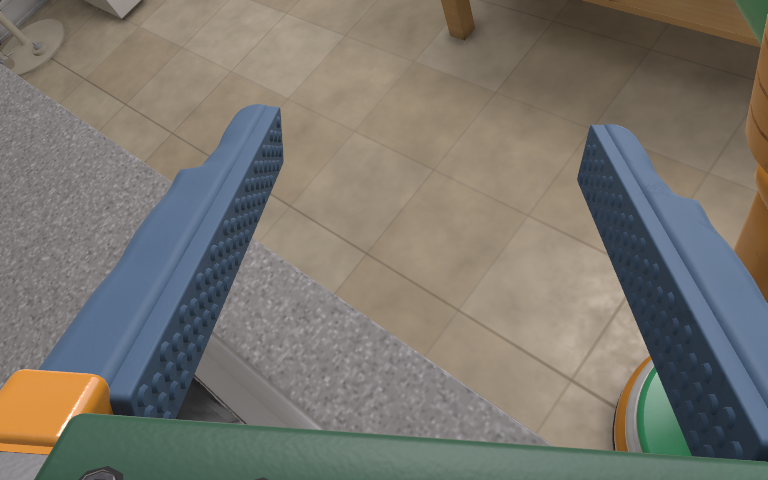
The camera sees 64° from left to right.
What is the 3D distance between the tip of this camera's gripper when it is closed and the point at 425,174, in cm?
154.9

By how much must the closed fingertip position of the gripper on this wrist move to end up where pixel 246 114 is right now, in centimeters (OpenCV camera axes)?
(-4.8, -0.6, -1.1)

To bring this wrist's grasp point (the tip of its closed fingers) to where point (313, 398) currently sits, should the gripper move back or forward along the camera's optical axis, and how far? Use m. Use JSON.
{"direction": "forward", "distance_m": 0.325}

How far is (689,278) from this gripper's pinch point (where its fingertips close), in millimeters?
79

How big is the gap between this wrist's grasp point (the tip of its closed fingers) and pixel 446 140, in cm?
160.4

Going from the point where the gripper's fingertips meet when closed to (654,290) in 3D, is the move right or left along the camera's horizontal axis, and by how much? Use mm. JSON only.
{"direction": "right", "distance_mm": 36}

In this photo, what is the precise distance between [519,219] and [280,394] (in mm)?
1150

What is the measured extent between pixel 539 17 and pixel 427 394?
1670 millimetres

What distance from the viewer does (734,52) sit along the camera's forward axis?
5.264 ft

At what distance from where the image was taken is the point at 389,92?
6.220ft

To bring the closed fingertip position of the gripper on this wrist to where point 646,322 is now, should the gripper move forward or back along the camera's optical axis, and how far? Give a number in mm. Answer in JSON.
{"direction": "back", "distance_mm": 51}

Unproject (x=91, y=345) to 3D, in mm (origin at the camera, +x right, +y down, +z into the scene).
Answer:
(-41, 15, 86)

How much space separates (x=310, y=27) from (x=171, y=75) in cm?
55.3

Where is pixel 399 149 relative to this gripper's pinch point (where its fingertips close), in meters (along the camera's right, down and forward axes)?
(0.032, -0.236, 1.608)

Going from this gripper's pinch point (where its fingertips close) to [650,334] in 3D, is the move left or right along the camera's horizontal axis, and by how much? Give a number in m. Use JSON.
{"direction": "right", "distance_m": 0.036}

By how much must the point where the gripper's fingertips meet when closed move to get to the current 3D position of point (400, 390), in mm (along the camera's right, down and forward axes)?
(0, 142, 307)

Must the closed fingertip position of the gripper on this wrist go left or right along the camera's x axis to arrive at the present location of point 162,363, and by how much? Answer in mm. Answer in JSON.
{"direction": "left", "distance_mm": 46}

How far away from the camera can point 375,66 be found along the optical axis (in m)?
1.97

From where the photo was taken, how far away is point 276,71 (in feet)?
6.89

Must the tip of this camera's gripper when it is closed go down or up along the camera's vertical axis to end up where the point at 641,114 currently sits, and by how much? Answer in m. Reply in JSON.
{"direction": "up", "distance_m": 0.301}
